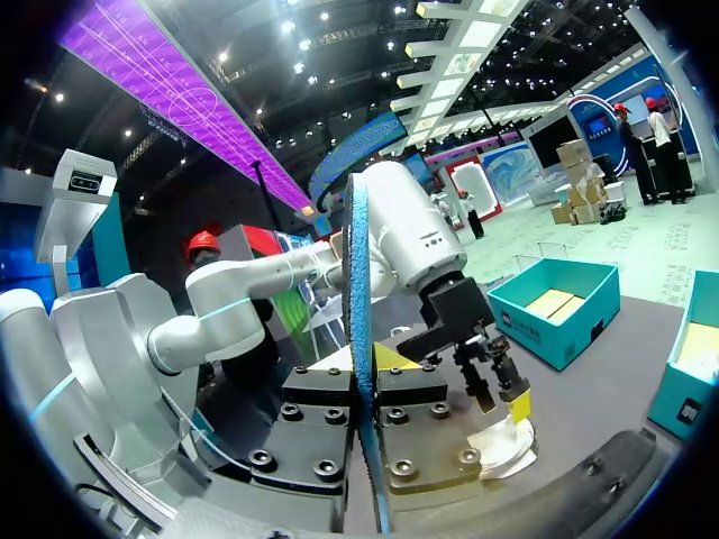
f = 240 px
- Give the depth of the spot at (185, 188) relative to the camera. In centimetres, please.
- 609.3 cm
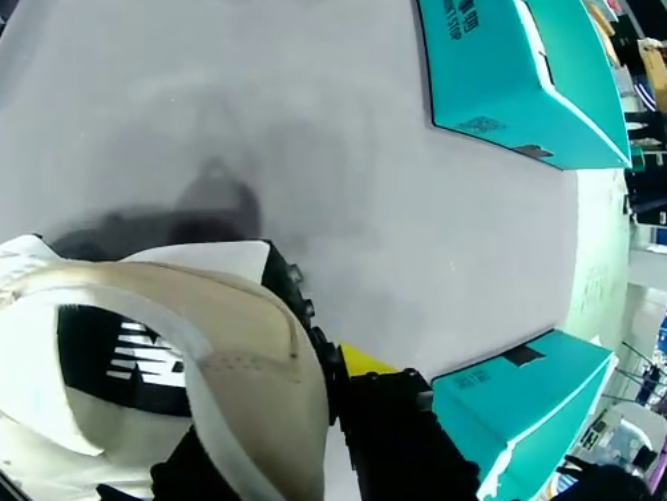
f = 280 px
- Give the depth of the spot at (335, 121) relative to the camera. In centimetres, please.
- 23.6 cm
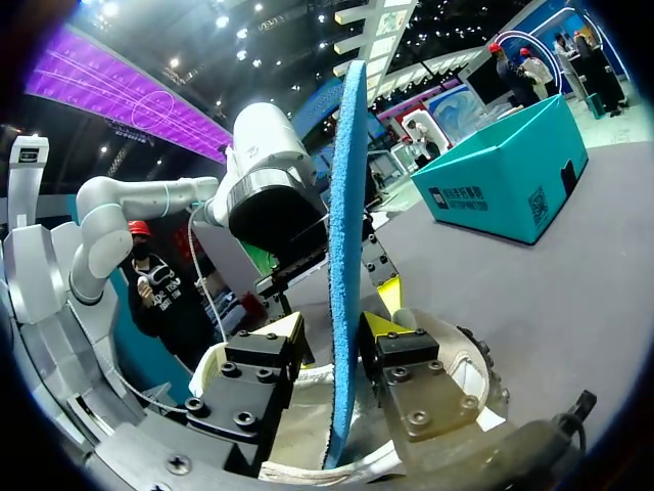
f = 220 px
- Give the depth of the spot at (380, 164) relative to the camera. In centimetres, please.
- 766.5 cm
